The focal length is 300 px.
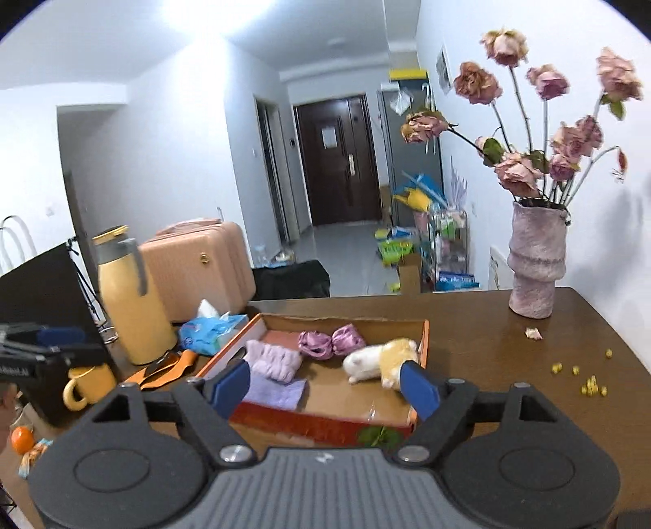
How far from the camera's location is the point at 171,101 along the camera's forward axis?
2410mm

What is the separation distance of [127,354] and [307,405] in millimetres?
474

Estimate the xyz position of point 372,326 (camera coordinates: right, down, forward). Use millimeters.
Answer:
(79, 55, 526)

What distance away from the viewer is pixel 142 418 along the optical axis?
6.3 cm

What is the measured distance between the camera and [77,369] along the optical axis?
47.3 centimetres

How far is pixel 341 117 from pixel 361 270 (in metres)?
2.785

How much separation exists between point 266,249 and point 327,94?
9.080 feet

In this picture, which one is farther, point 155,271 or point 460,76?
point 155,271

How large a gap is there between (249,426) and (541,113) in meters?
1.109

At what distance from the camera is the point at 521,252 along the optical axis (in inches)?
19.97

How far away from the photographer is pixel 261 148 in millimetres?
3264

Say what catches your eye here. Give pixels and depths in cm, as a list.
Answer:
- fluffy lilac cloth [273, 360]: 49.0 cm
- yellow thermos [130, 297]: 55.6 cm
- white-and-yellow plush toy [384, 358]: 44.3 cm
- purple satin bow [331, 342]: 52.4 cm
- folded purple towel [276, 388]: 45.7 cm
- orange-rimmed cardboard box [425, 342]: 43.8 cm

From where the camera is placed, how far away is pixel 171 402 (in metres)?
0.079

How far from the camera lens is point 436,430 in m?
0.064

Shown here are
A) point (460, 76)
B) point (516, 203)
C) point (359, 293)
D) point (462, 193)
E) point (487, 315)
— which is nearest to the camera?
point (460, 76)

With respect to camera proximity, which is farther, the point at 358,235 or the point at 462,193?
the point at 358,235

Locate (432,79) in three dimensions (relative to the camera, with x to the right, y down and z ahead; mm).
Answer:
(991, -2009, 2183)

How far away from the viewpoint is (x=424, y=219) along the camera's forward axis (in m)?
2.447
